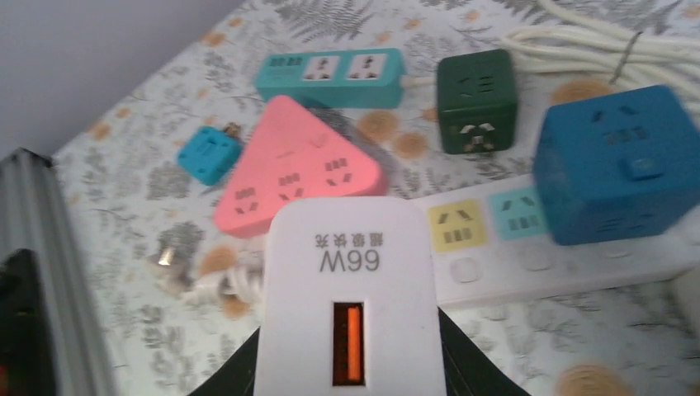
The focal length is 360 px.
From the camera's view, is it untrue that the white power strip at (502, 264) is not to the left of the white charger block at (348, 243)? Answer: No
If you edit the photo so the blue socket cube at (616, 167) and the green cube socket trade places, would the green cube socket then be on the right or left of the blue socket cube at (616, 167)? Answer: Right
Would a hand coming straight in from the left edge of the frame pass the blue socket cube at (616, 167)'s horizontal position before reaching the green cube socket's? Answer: No
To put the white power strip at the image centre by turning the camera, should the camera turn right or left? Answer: Right
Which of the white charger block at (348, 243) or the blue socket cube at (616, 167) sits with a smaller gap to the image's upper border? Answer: The blue socket cube
